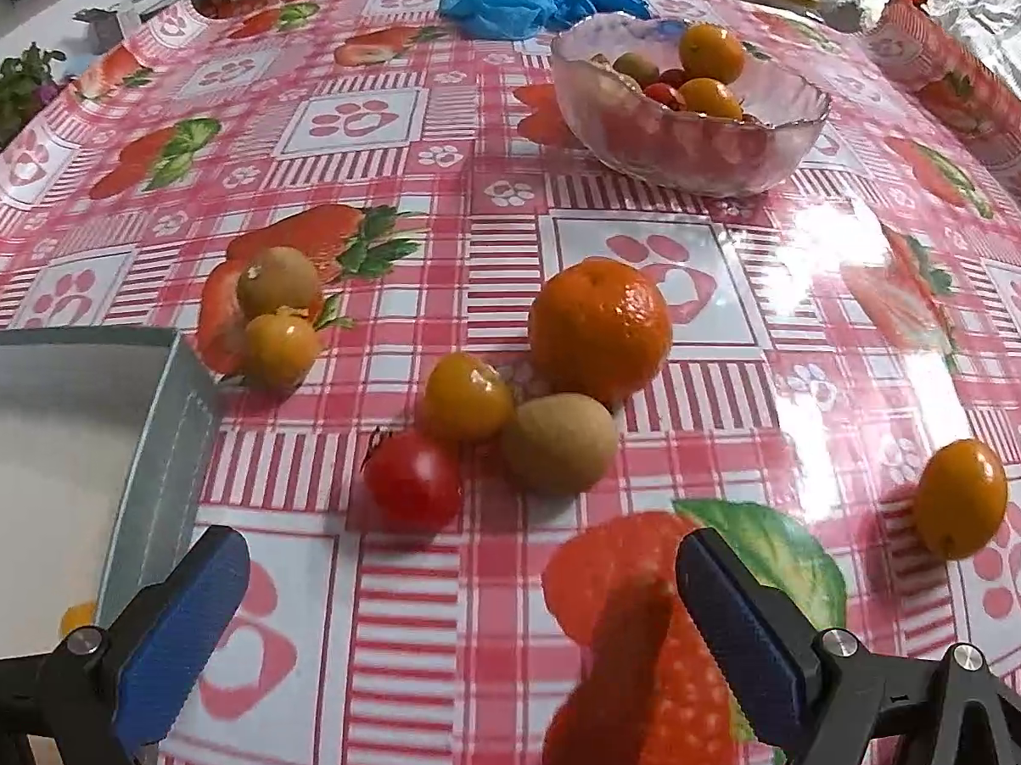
1. Would the grey-walled box located at (164,471) have to move rightward in the picture to reach its centre?
yes
2. If someone said the cherry tomato located at (414,480) is to the right of the mandarin located at (598,329) in this photo, would they be wrong?
yes
